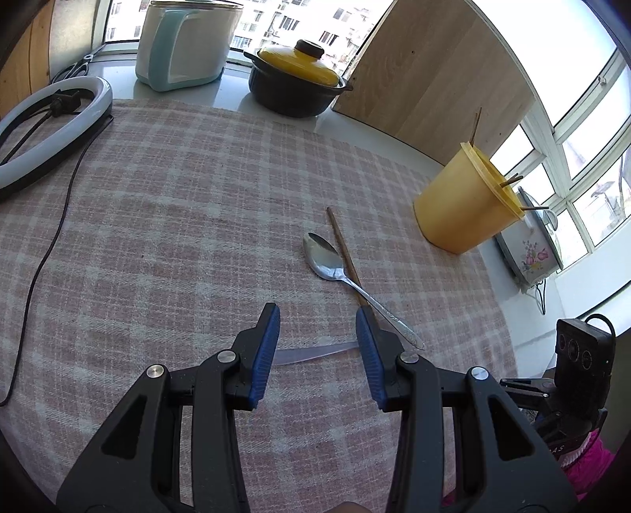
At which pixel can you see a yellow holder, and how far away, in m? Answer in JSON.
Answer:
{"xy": [465, 201], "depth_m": 0.273}

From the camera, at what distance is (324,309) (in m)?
0.209

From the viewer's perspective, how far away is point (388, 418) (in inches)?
6.97

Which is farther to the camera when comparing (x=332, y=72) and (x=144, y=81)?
(x=332, y=72)

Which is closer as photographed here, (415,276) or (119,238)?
(119,238)

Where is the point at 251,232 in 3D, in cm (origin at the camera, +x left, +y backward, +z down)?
(5.8, -21.5, -1.6)

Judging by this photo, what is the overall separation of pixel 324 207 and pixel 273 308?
0.602ft

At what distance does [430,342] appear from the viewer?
244 millimetres

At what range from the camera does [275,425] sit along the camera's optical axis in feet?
0.460

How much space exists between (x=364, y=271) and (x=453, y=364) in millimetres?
168

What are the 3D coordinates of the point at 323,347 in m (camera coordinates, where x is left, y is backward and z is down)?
(-0.006, -0.190, 0.080)

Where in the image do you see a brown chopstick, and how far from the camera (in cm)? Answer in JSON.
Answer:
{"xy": [342, 245], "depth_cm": 25.4}

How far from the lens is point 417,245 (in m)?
0.324

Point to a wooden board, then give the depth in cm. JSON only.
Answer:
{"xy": [442, 79], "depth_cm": 39.4}

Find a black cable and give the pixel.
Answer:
(55, 239)

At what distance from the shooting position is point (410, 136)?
1.713 feet

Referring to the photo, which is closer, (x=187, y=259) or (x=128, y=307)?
(x=128, y=307)

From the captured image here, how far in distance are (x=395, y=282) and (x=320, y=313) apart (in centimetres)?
10.8

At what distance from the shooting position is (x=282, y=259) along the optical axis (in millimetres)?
216

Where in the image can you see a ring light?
[47,126]

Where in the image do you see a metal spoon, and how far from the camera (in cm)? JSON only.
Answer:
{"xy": [331, 261], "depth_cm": 23.1}

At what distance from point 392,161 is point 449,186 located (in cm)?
16.9

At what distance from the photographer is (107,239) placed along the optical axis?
0.145 metres
